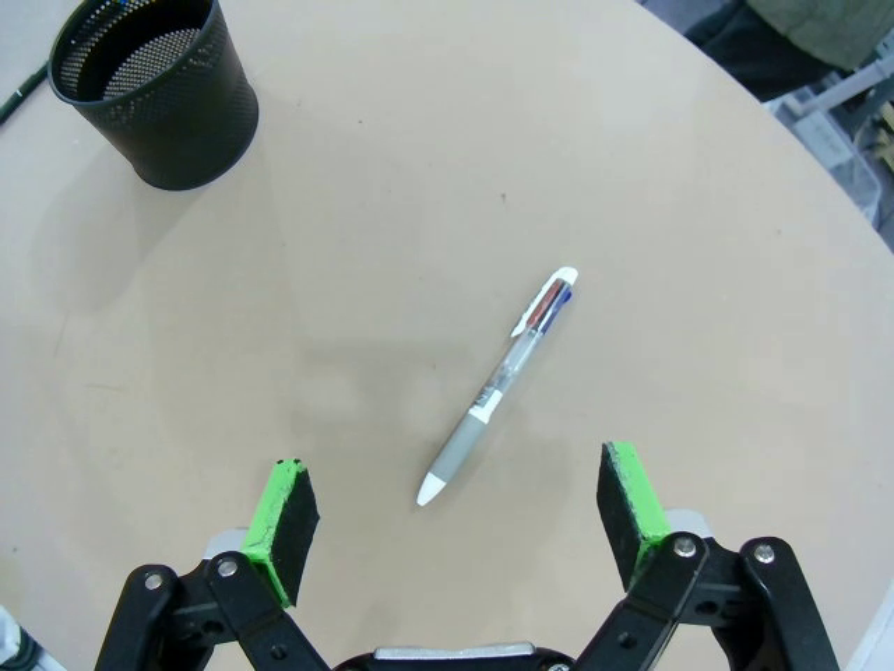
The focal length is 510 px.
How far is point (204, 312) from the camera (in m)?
0.23
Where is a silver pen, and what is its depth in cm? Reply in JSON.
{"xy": [553, 294], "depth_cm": 25.3}
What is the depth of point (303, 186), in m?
0.25
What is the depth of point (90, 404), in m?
0.22
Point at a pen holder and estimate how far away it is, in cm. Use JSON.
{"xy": [162, 118], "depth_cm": 17.8}
